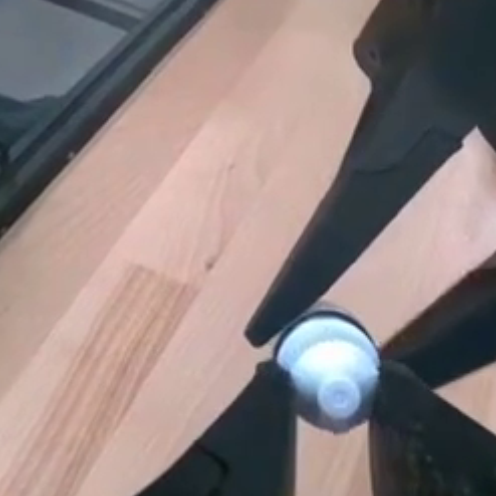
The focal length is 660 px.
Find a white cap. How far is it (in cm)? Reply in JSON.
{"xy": [330, 356], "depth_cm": 10.6}
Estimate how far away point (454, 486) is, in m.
0.069
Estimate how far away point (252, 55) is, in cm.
41.2
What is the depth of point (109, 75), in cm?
37.4
